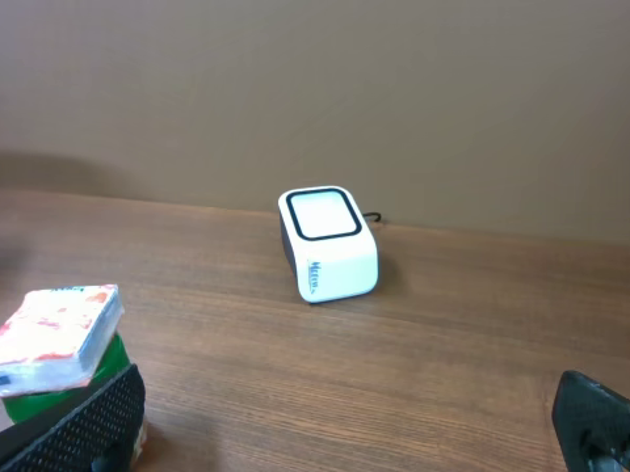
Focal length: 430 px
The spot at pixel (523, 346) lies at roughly 376 mm from the camera.
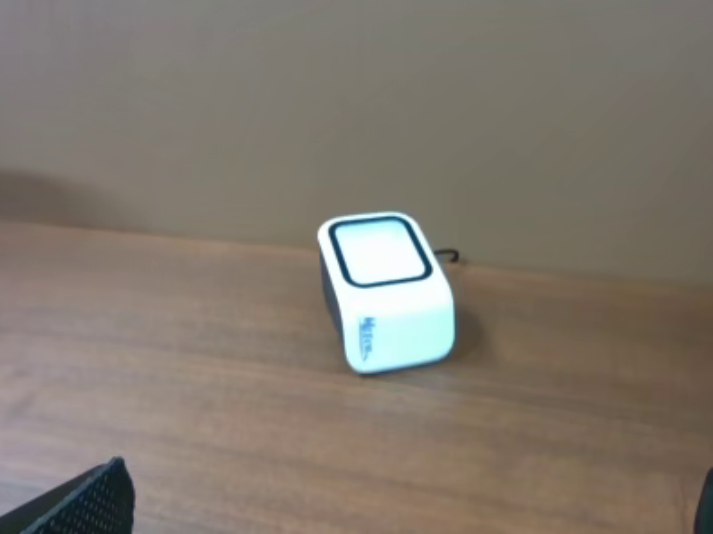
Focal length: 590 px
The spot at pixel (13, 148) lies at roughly 761 mm from the camera.
